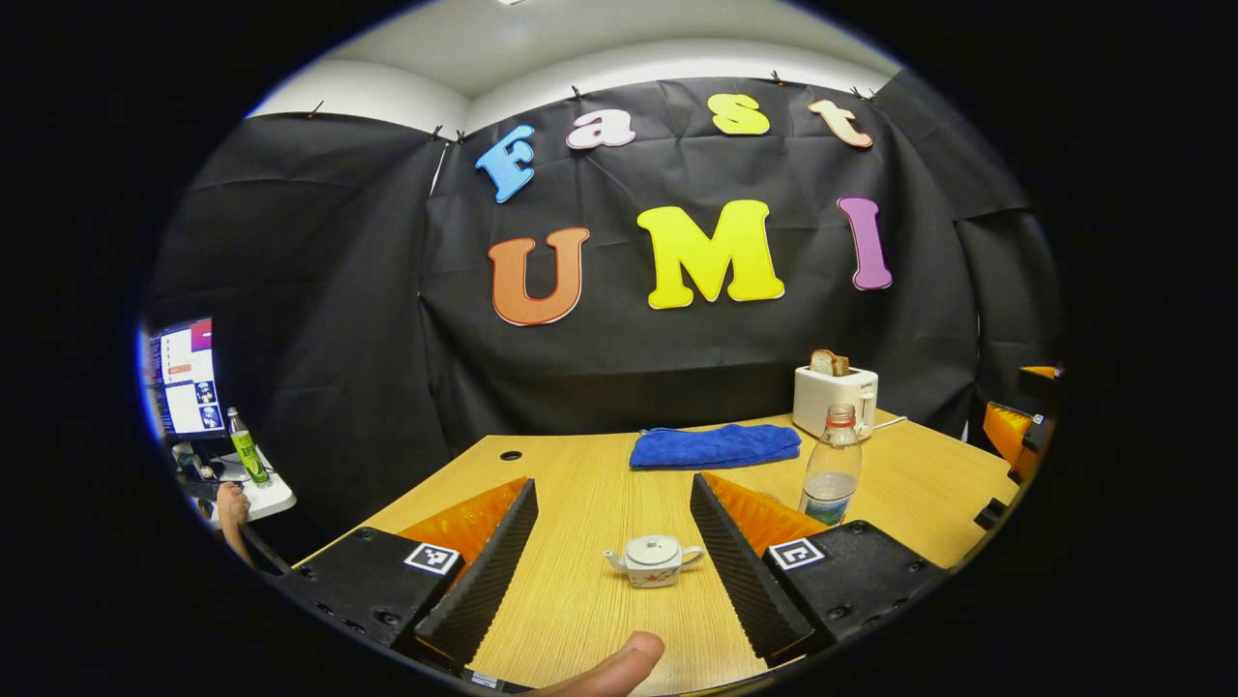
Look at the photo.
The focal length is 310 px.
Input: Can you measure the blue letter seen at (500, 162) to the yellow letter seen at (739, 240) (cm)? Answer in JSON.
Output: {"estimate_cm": 81.9}
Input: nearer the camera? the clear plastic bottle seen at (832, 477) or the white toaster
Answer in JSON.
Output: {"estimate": "clear plastic bottle"}
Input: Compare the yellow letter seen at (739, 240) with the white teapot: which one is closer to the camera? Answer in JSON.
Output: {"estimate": "white teapot"}
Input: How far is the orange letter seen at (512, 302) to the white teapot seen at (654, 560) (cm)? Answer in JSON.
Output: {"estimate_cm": 74.5}
